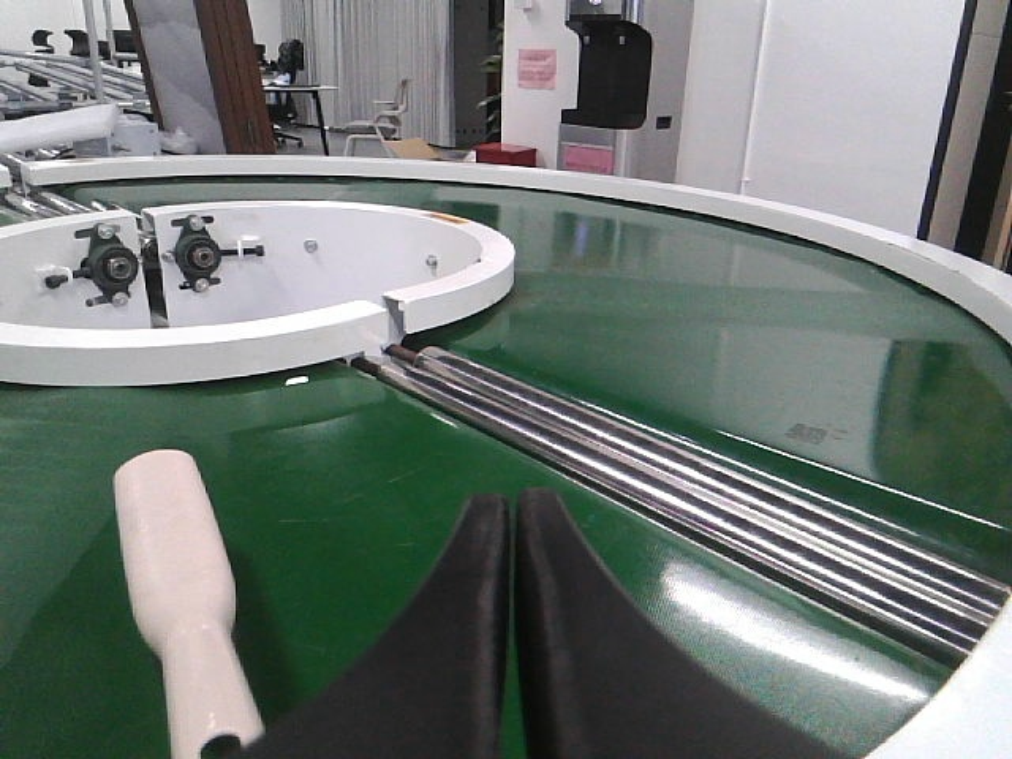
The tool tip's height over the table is 18 cm.
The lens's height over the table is 26 cm.
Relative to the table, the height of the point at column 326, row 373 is 0 cm.
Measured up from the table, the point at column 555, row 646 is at 20 cm.
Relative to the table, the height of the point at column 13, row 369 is 2 cm.
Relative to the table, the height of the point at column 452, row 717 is 20 cm.
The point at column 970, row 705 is 5 cm above the table.
